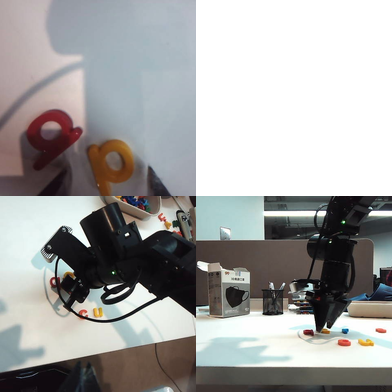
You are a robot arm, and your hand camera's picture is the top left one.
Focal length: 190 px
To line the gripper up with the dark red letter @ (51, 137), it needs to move 3 centimeters left.
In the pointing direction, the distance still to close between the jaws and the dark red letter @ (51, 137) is 1 centimeter.
